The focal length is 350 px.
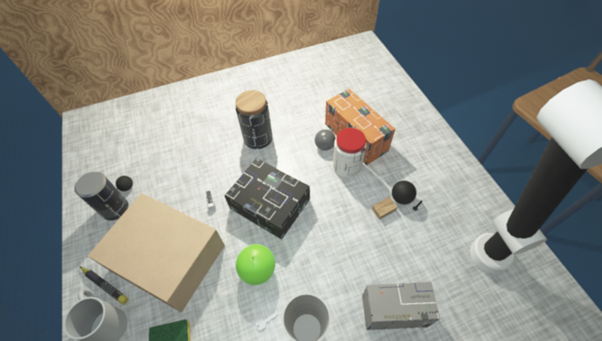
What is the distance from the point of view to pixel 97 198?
760 mm

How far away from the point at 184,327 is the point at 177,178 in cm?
37.3

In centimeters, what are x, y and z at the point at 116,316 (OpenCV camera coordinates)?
(-35.5, 28.1, 67.8)

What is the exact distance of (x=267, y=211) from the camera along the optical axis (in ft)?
2.544

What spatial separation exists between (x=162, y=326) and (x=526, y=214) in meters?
0.679

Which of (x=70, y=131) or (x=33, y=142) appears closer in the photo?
(x=70, y=131)

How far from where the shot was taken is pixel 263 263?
70.4 cm

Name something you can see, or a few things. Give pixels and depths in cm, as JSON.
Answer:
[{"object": "key", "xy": [263, 322], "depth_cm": 70.5}, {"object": "block", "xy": [384, 208], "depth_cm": 82.3}, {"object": "jar", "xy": [254, 118], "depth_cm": 84.6}, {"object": "box", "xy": [361, 120], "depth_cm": 87.7}]

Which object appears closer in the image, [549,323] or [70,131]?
[549,323]

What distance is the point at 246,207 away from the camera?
78.3cm

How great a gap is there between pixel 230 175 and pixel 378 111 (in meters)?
0.460

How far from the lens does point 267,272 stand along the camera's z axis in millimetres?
708

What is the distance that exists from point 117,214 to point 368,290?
597mm

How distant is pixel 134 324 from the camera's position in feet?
2.342

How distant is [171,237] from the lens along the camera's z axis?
0.719 meters

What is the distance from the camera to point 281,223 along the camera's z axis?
2.488ft

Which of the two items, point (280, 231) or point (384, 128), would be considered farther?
point (384, 128)

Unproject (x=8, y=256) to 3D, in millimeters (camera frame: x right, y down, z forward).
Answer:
(-1265, 373, 1523)
